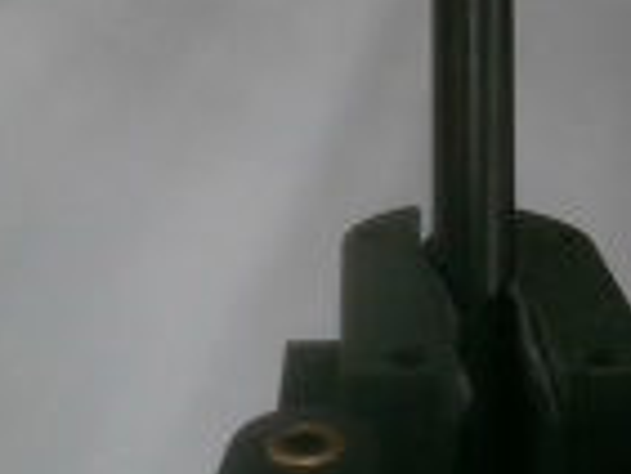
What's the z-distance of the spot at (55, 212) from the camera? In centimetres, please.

21.1

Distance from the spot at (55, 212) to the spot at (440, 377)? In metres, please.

0.152

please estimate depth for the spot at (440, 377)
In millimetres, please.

75

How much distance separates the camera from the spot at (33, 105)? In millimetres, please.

230

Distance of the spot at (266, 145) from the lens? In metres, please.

0.242

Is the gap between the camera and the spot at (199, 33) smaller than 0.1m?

no

